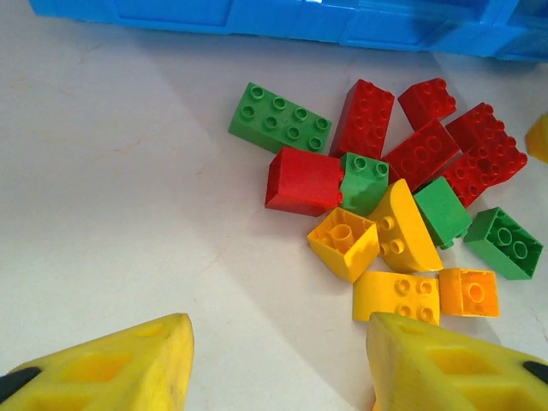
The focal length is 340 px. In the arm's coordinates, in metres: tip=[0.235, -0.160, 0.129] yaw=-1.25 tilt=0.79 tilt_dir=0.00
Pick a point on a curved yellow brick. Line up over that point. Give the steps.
Curved yellow brick: at (408, 250)
Spot straight below the gripper: (221, 317)
Gap right in the image: about 0.111 m
Gap up in the image: about 0.040 m
Image right, in the arm's axes = (cos(yaw), sin(yaw)) = (cos(-1.25), sin(-1.25)) = (0.315, -0.949)
Image up, in the arm's axes = (-sin(yaw), cos(yaw)) = (0.949, 0.315)
Move = gap right * image right + gap up * image up = 0.111 * (0.315, -0.949) + 0.040 * (0.949, 0.315) = (0.073, -0.093) m
New position = tip + move = (0.235, -0.160) + (0.073, -0.093) = (0.308, -0.253) m
Length of the move = sqrt(0.073^2 + (-0.093)^2) = 0.118 m
Lined up already (within 0.02 m)? 0.118 >= 0.02, so no
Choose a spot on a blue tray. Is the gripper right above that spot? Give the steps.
Blue tray: at (501, 29)
Spot straight below the gripper: (221, 317)
Gap right in the image: about 0.196 m
Gap up in the image: about 0.208 m
Image right, in the arm's axes = (cos(yaw), sin(yaw)) = (cos(-1.25), sin(-1.25)) = (0.315, -0.949)
Image up, in the arm's axes = (-sin(yaw), cos(yaw)) = (0.949, 0.315)
Move = gap right * image right + gap up * image up = 0.196 * (0.315, -0.949) + 0.208 * (0.949, 0.315) = (0.259, -0.120) m
New position = tip + move = (0.235, -0.160) + (0.259, -0.120) = (0.494, -0.280) m
Length of the move = sqrt(0.259^2 + (-0.120)^2) = 0.285 m
Lined up (within 0.02 m)? 0.285 >= 0.02, so no
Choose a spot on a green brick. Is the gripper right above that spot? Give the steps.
Green brick: at (267, 120)
Spot straight below the gripper: (221, 317)
Gap right in the image: about 0.022 m
Gap up in the image: about 0.122 m
Image right, in the arm's axes = (cos(yaw), sin(yaw)) = (cos(-1.25), sin(-1.25)) = (0.315, -0.949)
Image up, in the arm's axes = (-sin(yaw), cos(yaw)) = (0.949, 0.315)
Move = gap right * image right + gap up * image up = 0.022 * (0.315, -0.949) + 0.122 * (0.949, 0.315) = (0.123, 0.018) m
New position = tip + move = (0.235, -0.160) + (0.123, 0.018) = (0.358, -0.142) m
Length of the move = sqrt(0.123^2 + 0.018^2) = 0.124 m
Lined up (within 0.02 m)? 0.124 >= 0.02, so no
